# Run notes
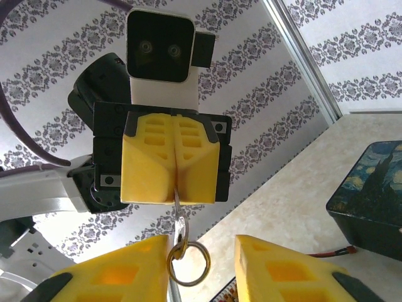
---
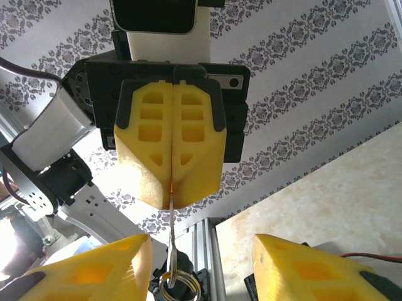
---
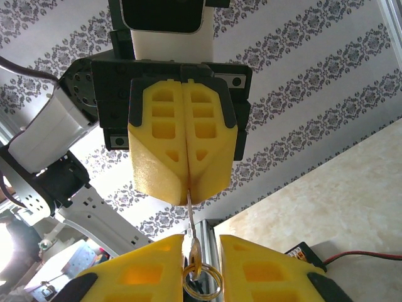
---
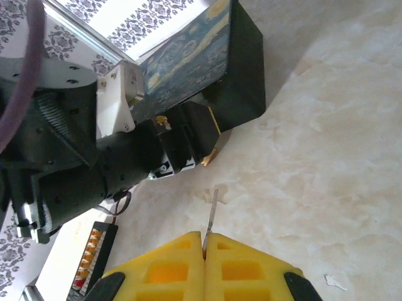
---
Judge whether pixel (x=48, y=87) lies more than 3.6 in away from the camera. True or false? true
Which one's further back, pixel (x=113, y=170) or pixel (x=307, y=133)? pixel (x=307, y=133)
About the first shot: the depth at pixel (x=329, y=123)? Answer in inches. 33.5 in
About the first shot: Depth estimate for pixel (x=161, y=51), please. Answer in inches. 6.3 in
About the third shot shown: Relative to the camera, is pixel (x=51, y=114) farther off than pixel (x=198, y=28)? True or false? true
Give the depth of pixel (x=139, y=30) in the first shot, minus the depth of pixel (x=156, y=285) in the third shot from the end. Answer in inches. -10.7 in
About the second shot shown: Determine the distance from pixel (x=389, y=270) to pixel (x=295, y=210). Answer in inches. 9.2 in
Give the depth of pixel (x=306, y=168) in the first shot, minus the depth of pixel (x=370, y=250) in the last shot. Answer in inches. 19.2 in
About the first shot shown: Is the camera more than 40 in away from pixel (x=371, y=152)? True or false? false
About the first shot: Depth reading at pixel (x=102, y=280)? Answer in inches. 2.6 in
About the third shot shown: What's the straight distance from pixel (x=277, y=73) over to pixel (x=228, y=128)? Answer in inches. 24.7 in
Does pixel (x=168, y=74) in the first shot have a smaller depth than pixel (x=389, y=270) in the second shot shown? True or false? true
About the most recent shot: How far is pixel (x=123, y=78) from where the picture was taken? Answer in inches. 9.8 in
